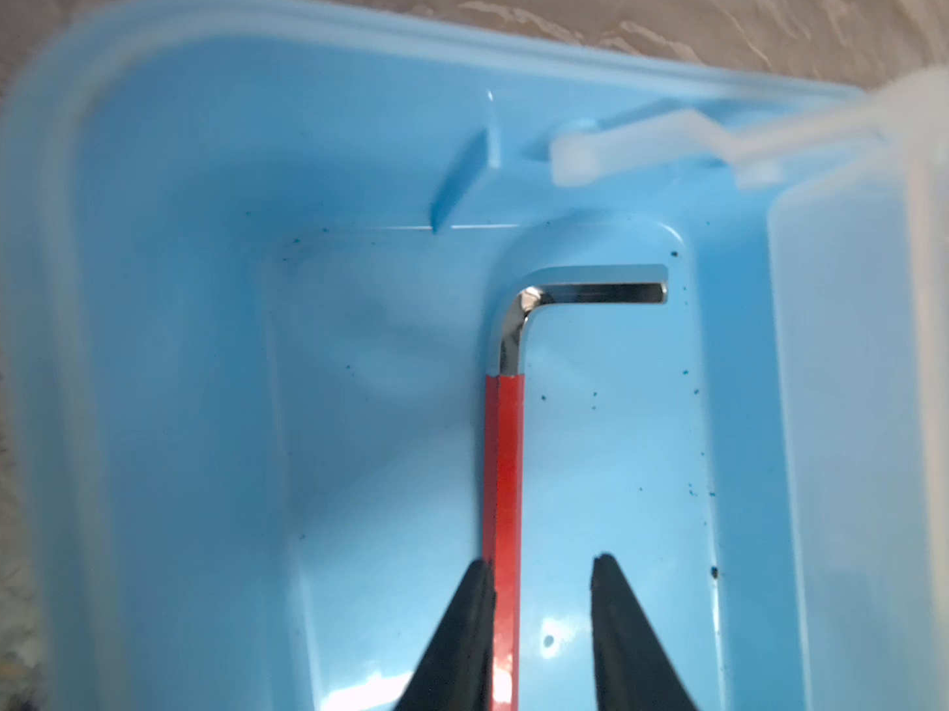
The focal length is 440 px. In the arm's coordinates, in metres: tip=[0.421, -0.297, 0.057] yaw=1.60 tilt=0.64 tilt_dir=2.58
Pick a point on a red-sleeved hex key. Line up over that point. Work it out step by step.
Red-sleeved hex key: pixel (503, 458)
Going straight down, the gripper lands at: (489, 529)
Gap right in the image ≈ 0.004 m
Gap up in the image ≈ 0.018 m
Image right, in the arm's axes = (cos(yaw), sin(yaw)) = (cos(1.60), sin(1.60)) = (-0.029, 1.000)
Image up, in the arm's axes = (-sin(yaw), cos(yaw)) = (-1.000, -0.029)
Move = gap right · image right + gap up · image up = 0.004 · (-0.029, 1.000) + 0.018 · (-1.000, -0.029) = (-0.018, 0.003) m
Target = tip + move = (0.421, -0.297) + (-0.018, 0.003) = (0.403, -0.294) m
Distance to move = √((-0.018)² + 0.003²) = 0.018 m
Already lined up (within 0.02 m)? 0.018 < 0.02, so yes
